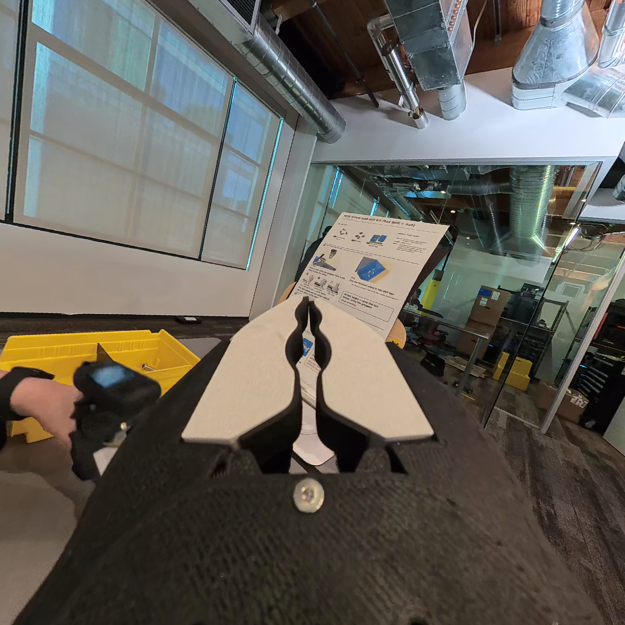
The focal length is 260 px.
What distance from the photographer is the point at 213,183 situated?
3.075 metres

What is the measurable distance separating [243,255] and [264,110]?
180.3 cm

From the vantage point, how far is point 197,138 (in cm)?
279.8

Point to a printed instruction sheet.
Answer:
(372,263)

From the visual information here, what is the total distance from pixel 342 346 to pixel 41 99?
3.186m

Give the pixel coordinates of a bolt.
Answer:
(148, 366)

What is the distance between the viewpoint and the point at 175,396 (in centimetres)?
7.5

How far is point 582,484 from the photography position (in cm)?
214.6

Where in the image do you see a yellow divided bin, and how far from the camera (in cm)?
(140,345), 67.9 cm

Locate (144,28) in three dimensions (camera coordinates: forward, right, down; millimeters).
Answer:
(2233, -1429, -2421)

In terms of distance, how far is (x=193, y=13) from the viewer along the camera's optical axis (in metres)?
2.358

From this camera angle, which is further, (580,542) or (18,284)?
(18,284)

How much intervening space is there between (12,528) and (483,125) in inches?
132.87

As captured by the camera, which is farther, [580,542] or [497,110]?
[497,110]

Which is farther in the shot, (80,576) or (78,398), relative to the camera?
(78,398)

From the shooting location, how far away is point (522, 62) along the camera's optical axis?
1.865m

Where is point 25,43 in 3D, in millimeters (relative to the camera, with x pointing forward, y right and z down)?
(1824, -1998, -1871)

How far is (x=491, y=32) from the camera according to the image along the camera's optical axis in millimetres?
2302

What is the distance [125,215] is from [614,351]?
6.961 metres

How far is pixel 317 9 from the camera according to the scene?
2051 mm
